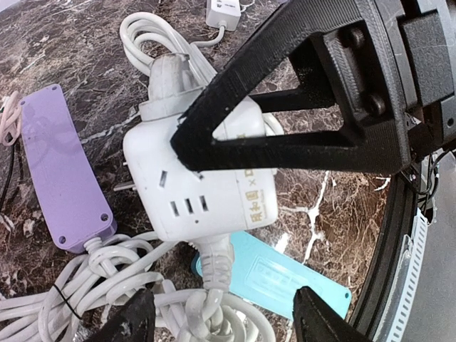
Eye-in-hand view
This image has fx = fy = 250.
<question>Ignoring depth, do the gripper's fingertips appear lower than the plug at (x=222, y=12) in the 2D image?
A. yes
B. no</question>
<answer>A. yes</answer>
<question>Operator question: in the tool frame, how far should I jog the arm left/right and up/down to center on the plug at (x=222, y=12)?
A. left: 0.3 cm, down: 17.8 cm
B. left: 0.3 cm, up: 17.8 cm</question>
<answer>B. left: 0.3 cm, up: 17.8 cm</answer>
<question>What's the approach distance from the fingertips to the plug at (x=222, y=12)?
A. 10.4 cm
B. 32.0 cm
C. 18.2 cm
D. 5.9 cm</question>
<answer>B. 32.0 cm</answer>
